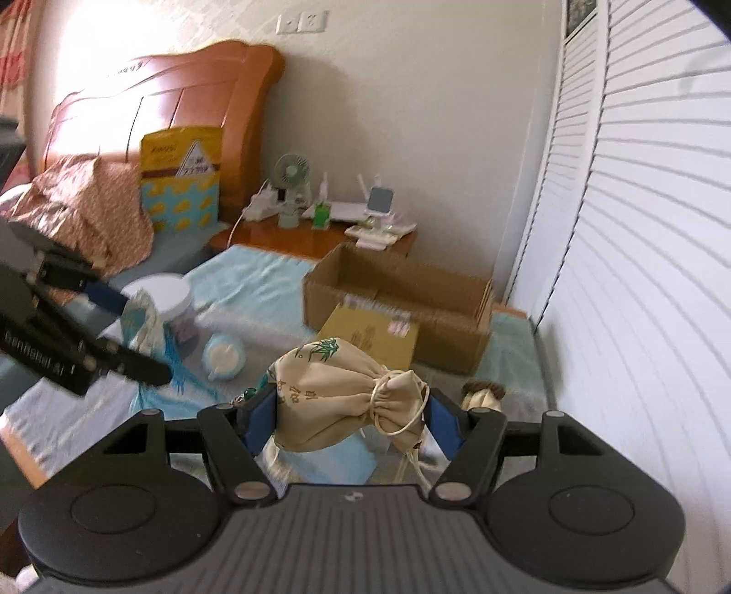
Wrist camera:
**I want to know how far the spot at pixel column 537, row 200 is from the camera.
A: 377 mm
B: 812 mm
C: 1751 mm**
B: 812 mm

**So how far is the spot at pixel column 455, row 177 from the beige drawstring pouch seen at column 338, row 393?
A: 1647 mm
B: 2787 mm
C: 973 mm
D: 4718 mm**
C: 973 mm

**What depth does the camera see the beige drawstring pouch seen at column 338, row 393 at?
A: 206 mm
B: 125 mm**
B: 125 mm

**Checking: how far is the spot at pixel column 455, row 177 from my camera right now?
A: 935 mm
B: 237 mm
C: 471 mm
D: 119 mm**
A: 935 mm

